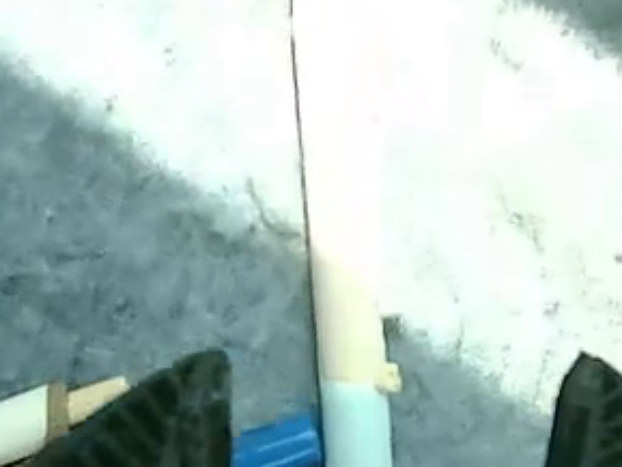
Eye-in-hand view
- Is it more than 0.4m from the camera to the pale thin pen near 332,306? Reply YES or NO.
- NO.
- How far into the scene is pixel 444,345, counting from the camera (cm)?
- 18.2cm.
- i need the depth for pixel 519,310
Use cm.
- 18.2cm.
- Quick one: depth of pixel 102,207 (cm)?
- 17.5cm.
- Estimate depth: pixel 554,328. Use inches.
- 7.2in.
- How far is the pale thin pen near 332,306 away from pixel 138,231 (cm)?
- 3.8cm.
